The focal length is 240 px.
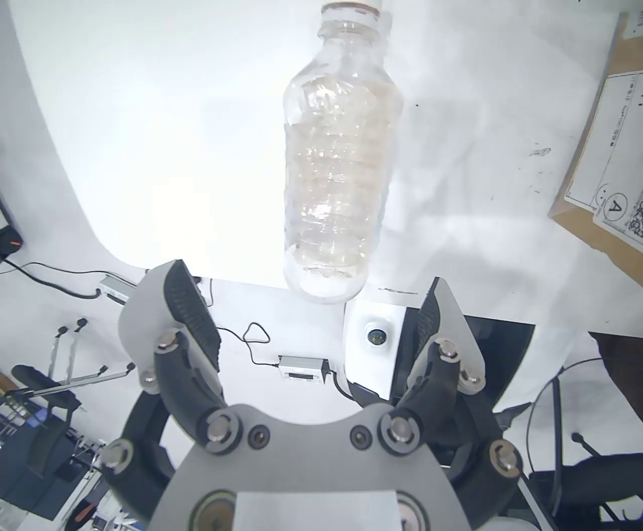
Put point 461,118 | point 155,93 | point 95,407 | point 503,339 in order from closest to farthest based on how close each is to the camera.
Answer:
point 461,118, point 155,93, point 503,339, point 95,407

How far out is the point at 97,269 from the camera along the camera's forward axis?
4.152 ft

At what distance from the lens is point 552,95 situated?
13.1 centimetres

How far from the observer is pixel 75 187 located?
0.828ft

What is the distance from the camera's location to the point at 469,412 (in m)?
0.071

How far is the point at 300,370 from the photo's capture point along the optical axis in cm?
126.4

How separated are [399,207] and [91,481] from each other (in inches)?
248.38

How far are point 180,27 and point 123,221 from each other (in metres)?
0.201

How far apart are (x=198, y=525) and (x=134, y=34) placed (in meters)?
0.277

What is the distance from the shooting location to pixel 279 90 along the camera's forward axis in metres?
0.163

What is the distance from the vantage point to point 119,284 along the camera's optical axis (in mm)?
1262

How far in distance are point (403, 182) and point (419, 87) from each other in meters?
0.061

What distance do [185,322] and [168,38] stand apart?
0.206 metres

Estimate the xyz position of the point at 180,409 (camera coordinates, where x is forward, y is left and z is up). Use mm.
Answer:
(62, 35, -38)

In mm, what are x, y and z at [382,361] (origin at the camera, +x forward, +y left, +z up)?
(684, -202, -271)

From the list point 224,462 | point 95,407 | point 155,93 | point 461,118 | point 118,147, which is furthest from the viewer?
point 95,407

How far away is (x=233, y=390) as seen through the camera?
1.591 meters

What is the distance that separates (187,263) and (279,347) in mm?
1096

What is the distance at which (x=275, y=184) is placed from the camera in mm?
201

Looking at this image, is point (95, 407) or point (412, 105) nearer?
point (412, 105)

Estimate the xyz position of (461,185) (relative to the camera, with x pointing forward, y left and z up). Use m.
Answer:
(0.172, -0.109, 0.060)

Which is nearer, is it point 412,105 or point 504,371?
point 412,105

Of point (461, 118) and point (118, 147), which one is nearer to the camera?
point (461, 118)
